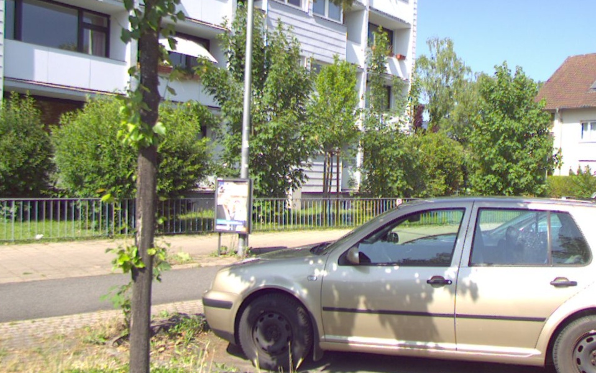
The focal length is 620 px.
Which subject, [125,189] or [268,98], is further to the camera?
[268,98]

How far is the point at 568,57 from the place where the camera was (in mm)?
50813

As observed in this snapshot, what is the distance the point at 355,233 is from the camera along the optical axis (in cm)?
507

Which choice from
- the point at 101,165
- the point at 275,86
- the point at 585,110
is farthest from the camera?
the point at 585,110

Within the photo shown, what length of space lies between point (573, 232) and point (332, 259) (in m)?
1.85

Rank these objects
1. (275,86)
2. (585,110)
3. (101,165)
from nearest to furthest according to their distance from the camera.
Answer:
(101,165)
(275,86)
(585,110)

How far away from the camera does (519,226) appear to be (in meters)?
5.23

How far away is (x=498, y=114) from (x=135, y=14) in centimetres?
2483

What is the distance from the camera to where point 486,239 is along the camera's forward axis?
568cm

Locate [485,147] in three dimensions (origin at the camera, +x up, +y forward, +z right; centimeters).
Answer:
(171, 2752, 842)

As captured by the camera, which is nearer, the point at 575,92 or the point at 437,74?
the point at 575,92

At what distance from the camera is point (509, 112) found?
2711 centimetres

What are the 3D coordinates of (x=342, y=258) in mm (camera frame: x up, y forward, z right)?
(-567, 5042, 367)

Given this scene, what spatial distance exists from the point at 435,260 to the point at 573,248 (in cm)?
117

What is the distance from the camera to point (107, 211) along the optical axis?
42.4 ft

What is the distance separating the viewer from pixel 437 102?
64.3 meters

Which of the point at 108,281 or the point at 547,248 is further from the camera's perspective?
the point at 108,281

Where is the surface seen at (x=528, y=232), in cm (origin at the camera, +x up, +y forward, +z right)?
(-38, 526, 199)

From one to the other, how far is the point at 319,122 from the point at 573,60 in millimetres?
41408

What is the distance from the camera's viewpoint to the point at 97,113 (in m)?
13.4

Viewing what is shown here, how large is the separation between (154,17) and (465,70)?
6477 cm

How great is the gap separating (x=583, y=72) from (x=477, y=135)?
2471 centimetres

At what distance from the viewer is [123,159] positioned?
1218cm
